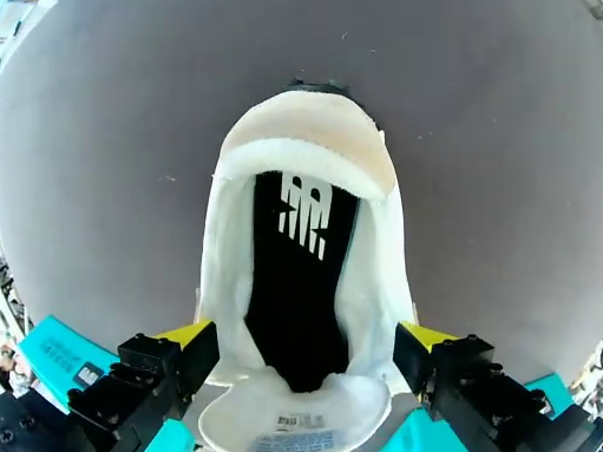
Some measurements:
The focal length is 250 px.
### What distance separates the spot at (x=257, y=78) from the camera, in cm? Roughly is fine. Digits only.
16

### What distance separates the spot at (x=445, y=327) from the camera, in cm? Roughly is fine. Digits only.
21

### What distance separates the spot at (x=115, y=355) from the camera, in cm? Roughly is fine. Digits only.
30

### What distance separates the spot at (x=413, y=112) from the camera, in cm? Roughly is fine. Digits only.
15

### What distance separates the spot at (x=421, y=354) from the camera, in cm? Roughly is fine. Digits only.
8

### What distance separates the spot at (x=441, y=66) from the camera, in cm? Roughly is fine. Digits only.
14

